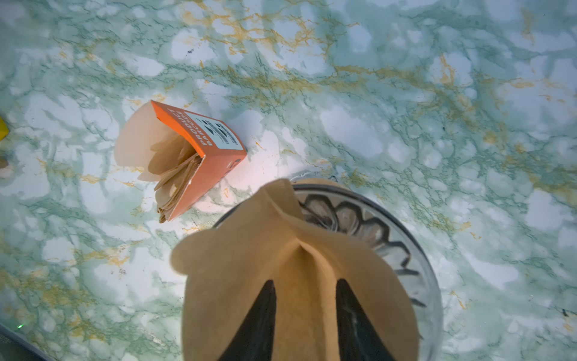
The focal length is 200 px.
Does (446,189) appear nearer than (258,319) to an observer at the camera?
No

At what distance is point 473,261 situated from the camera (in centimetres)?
24.4

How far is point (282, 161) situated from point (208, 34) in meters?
0.182

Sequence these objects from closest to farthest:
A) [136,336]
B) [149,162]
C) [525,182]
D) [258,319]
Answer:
[258,319] → [149,162] → [525,182] → [136,336]

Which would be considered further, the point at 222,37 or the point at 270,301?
the point at 222,37

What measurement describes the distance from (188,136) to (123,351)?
1.083 ft

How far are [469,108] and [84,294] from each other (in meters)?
0.555

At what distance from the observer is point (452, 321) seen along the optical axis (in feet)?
0.813

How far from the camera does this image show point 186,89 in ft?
0.864

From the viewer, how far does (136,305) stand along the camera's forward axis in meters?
0.276

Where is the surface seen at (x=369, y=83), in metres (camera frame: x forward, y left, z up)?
(0.247, -0.078, 0.105)

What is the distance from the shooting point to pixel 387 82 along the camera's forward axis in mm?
246

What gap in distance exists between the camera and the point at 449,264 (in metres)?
0.246

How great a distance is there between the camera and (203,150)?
15.0 cm

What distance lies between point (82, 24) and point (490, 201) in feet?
1.857

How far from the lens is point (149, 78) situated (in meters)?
0.266

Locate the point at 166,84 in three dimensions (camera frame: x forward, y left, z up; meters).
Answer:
(0.265, 0.183, 0.113)

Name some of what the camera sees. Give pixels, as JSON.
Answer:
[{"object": "coffee filter", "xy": [281, 265]}, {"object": "dripper", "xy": [390, 244]}]
